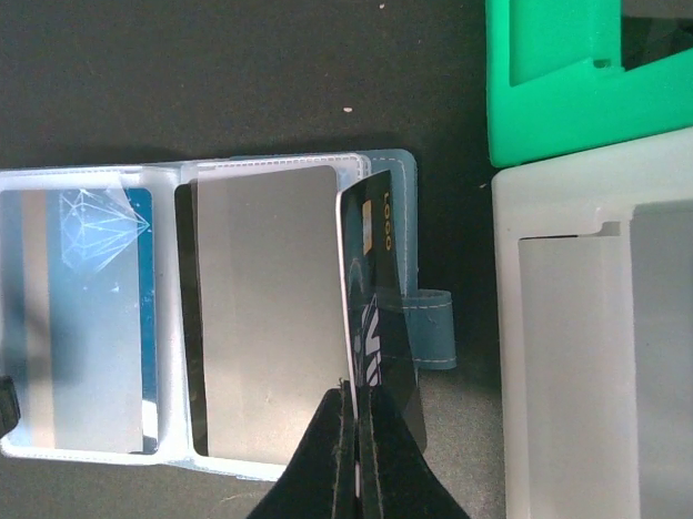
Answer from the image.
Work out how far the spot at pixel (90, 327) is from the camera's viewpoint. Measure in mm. 139 mm.
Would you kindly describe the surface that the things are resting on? They are resting on a dark, plain surface with a few small light specks.
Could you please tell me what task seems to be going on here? Handling a card at a card holder
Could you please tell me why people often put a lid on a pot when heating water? A lid keeps heat in, so the water boils faster.
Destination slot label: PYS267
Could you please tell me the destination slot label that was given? PYS267
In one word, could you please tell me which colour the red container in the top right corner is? Green
